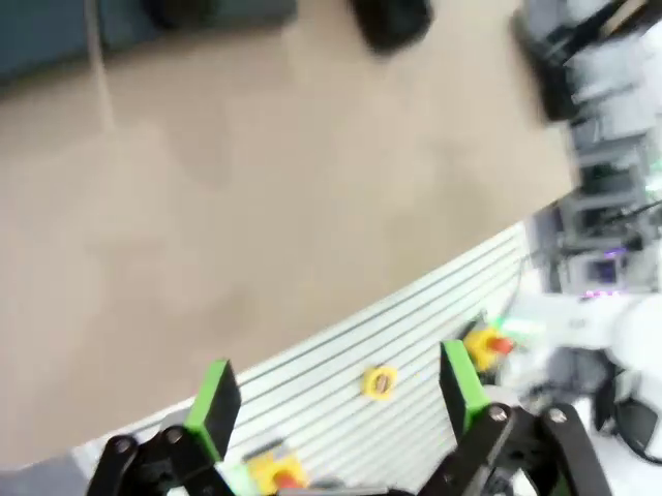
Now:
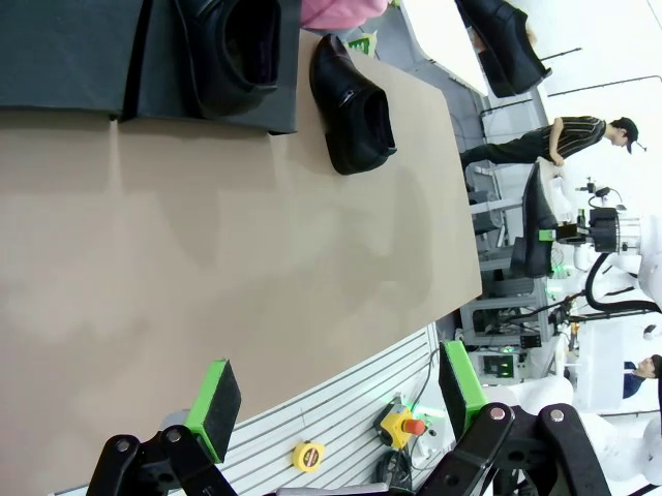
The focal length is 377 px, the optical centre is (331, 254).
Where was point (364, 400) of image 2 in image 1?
[444, 316]
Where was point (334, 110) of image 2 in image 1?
out of view
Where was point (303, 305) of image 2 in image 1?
[347, 215]
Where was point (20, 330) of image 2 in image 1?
[34, 287]
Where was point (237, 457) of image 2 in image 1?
[300, 386]
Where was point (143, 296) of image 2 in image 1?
[153, 230]
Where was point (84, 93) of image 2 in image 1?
[48, 47]
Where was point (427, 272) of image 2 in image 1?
[504, 167]
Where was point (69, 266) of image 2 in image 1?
[73, 214]
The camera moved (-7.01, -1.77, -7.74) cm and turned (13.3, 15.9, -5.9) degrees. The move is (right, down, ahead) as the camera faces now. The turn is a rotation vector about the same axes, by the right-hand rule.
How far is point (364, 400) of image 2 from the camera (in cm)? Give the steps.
Same point in image 1: (444, 316)
Lens distortion: too large to triangulate
Depth ≈ 80.5 cm
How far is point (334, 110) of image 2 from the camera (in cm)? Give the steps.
Same point in image 1: out of view, so can't triangulate
Depth ≈ 58.2 cm
